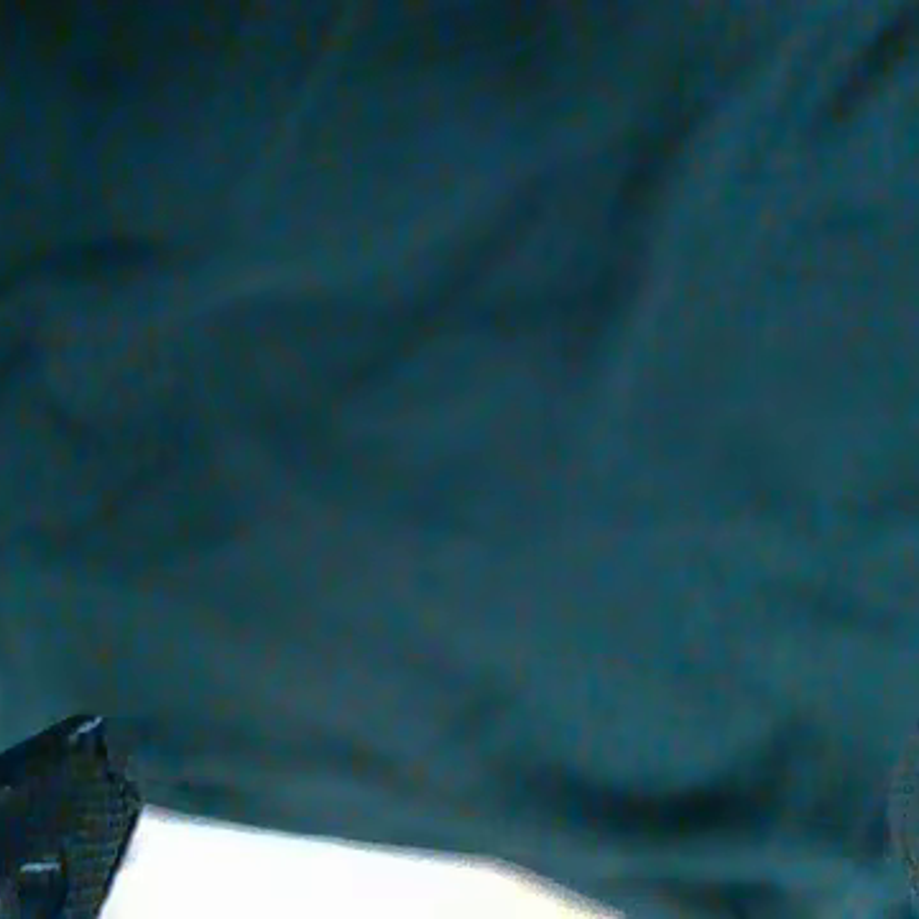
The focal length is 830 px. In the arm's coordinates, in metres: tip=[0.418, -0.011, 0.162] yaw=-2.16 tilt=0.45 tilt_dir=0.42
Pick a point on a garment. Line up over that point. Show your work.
Garment: at (399, 432)
Spot straight below the gripper: (721, 478)
Offset right in the image ~ -0.106 m
Offset up in the image ~ 0.006 m
Image right, in the arm's axes = (cos(yaw), sin(yaw)) = (cos(-2.16), sin(-2.16)) = (-0.556, -0.831)
Image up, in the arm's axes = (-sin(yaw), cos(yaw)) = (0.831, -0.556)
Move = offset right * image right + offset up * image up = -0.106 * (-0.556, -0.831) + 0.006 * (0.831, -0.556) = (0.064, 0.085) m
Goal = tip + move = (0.418, -0.011) + (0.064, 0.085) = (0.482, 0.074) m
Length of the move = sqrt(0.064**2 + 0.085**2) = 0.106 m
Lined up before the move (within 0.02 m)? 0.106 >= 0.02, so no
